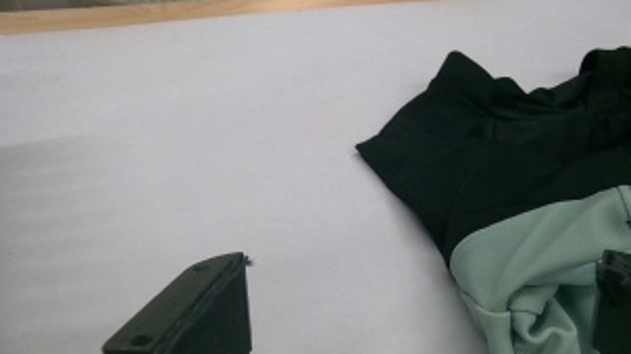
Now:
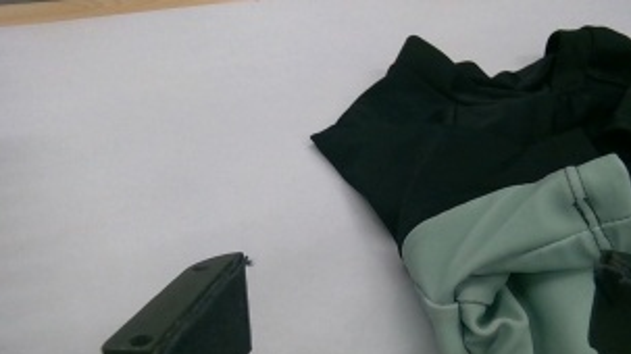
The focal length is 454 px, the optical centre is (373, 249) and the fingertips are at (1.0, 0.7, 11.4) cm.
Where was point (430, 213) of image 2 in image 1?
[479, 225]
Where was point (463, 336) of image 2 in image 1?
[513, 343]
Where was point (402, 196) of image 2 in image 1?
[450, 207]
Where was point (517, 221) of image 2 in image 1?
[571, 236]
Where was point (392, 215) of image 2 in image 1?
[440, 225]
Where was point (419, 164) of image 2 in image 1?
[465, 177]
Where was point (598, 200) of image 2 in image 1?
out of view
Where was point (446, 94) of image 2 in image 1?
[485, 109]
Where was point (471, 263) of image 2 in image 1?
[525, 274]
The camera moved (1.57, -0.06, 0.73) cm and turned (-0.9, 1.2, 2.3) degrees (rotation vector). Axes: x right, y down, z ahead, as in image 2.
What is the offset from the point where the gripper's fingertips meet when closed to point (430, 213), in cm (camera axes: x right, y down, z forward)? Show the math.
Match in image 1: (479, 225)
Lens distortion: small
Without the rotation = (479, 225) rotated by (0.9, -1.2, -2.3) degrees = (468, 214)
Disparity in x = 468 − 430 = 38 px
Pixels from centre = 468 − 373 = 95 px
Depth = (focal length × move right − pixels from centre × move ahead) ÷ disparity = (454 × 1.57 − 95 × 0.73) ÷ 38 = (712.78 − 69.35) ÷ 38 = 643.43 ÷ 38 = 16.9 cm
Right of the camera = (x − centre x) × depth ÷ focal length = (430 − 373) × 16.9 ÷ 454 = 2.1 cm
Down from the camera = (y − centre y) × depth ÷ focal length = (213 − 249) × 16.9 ÷ 454 = -1.3 cm
From the fingertips = (right, down, depth) − fingertips = (2.1, -1.3, 16.9) − (1.0, 0.7, 11.4) = (1.1, -2.0, 5.5) cm
Between the fingers? no
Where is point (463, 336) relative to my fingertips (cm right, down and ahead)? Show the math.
Match in image 1: (513, 343)
Lens distortion: small
Without the rotation = (513, 343) rotated by (0.9, -1.2, -2.3) degrees = (506, 330)
Disparity in x = 506 − 463 = 43 px
Pixels from centre = 506 − 373 = 133 px
Depth = (focal length × move right − pixels from centre × move ahead) ÷ disparity = (454 × 1.57 − 133 × 0.73) ÷ 43 = (712.78 − 97.09) ÷ 43 = 615.69 ÷ 43 = 14.3 cm
Right of the camera = (x − centre x) × depth ÷ focal length = (463 − 373) × 14.3 ÷ 454 = 2.8 cm
Down from the camera = (y − centre y) × depth ÷ focal length = (336 − 249) × 14.3 ÷ 454 = 2.7 cm
From the fingertips = (right, down, depth) − fingertips = (2.8, 2.7, 14.3) − (1.0, 0.7, 11.4) = (1.8, 2.0, 2.9) cm
Between the fingers? no
